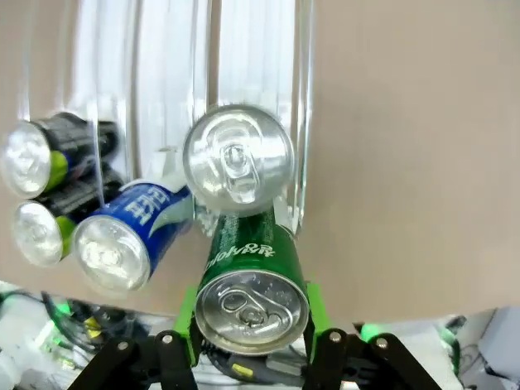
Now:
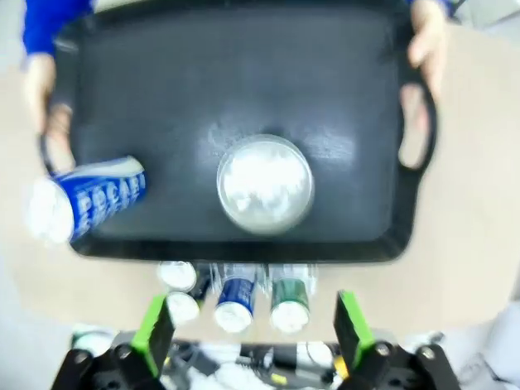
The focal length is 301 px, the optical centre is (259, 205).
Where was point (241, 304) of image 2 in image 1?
[127, 224]
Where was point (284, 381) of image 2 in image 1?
[250, 373]
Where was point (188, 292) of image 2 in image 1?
[44, 201]
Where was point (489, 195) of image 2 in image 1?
out of view
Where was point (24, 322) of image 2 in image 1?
out of view
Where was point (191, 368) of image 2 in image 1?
hidden
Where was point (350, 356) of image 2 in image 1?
on the gripper
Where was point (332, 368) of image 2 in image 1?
hidden
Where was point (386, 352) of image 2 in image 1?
on the gripper
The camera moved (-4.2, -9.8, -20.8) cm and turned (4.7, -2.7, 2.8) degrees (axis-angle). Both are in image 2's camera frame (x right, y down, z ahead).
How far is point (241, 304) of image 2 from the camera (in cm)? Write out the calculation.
Match in image 1: (127, 224)
Lens distortion: too large to triangulate
Depth ≈ 36.0 cm
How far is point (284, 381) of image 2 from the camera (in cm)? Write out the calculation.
Match in image 1: (250, 373)
Lens distortion: too large to triangulate
Depth ≈ 67.2 cm
